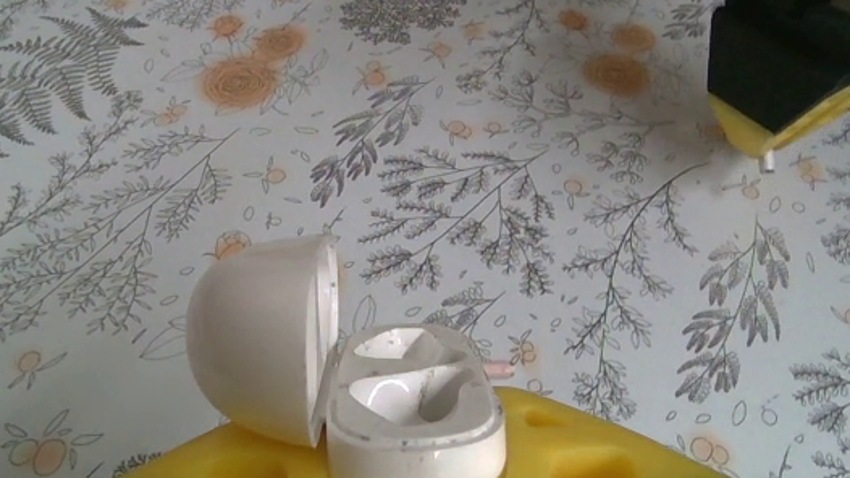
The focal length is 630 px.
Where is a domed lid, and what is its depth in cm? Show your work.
Pixel: (262, 323)
Endpoints: (256, 431), (267, 244)
Apparent size = √((267 - 256)² + (431 - 244)²) = 187 px
Physical size ≈ 2.1 cm
Distance = focal length × physical size / apparent size = 630 × 2.1 / 187 = 7.1 cm
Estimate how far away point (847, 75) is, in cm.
22.8
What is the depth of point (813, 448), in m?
0.234
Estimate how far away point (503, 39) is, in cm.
39.1
